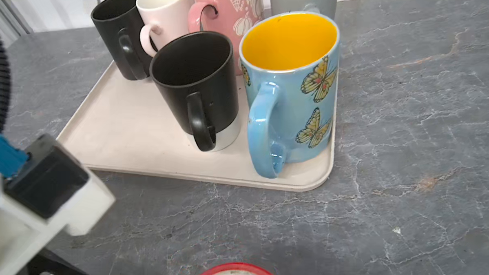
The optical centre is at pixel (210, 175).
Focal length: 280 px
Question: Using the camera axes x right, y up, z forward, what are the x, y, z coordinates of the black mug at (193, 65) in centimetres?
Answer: (-3.6, 11.7, 32.7)

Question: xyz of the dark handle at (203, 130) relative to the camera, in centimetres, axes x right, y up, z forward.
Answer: (-1.8, 3.5, 25.5)

